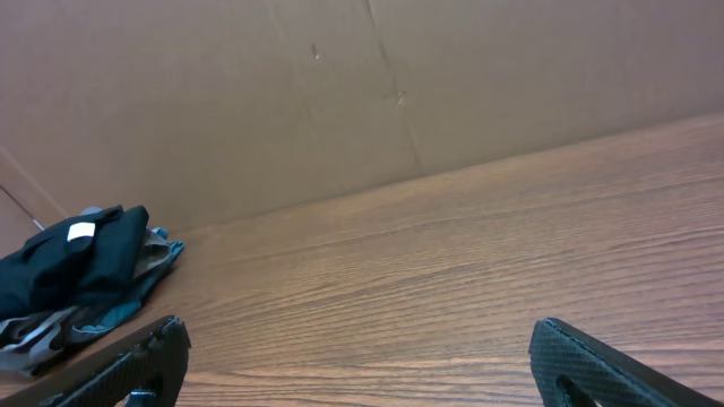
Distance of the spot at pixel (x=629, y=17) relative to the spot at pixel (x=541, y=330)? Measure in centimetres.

57.1 cm

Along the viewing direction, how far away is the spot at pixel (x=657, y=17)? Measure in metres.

0.477 m

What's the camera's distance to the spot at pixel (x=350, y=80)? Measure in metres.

0.583 m

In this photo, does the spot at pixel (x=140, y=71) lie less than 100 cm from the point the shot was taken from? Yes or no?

yes

